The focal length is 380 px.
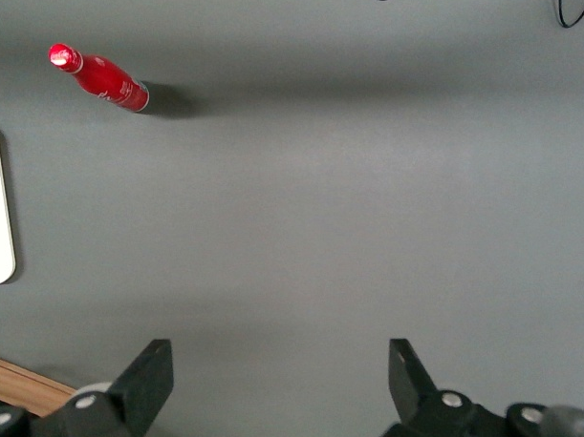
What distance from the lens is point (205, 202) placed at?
1.967ft

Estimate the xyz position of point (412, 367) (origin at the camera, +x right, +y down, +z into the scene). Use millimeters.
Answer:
(37, 46, 118)

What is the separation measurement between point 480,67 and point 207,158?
17.43 inches

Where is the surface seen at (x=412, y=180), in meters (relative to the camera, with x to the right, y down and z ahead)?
(0.191, -0.060, 0.598)

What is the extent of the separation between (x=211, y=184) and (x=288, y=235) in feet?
0.47

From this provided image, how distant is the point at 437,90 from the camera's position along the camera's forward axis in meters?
0.58

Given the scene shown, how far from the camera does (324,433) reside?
658mm

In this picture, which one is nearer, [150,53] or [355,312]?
[150,53]

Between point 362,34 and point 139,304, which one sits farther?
point 139,304

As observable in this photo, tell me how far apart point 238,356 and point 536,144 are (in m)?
0.59

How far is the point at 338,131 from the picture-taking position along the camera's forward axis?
588mm

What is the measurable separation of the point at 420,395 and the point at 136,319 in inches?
23.81

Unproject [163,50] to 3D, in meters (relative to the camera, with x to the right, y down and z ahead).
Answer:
(-0.189, -0.250, 0.568)

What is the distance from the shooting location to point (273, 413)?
0.65 metres

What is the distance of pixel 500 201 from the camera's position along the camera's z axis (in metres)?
0.60

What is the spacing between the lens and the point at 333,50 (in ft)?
1.87

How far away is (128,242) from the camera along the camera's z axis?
60.8 cm

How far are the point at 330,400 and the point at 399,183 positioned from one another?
0.38 metres

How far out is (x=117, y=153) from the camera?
58.6 centimetres

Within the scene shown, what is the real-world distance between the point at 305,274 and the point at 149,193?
0.28m

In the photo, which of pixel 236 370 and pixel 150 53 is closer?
pixel 150 53
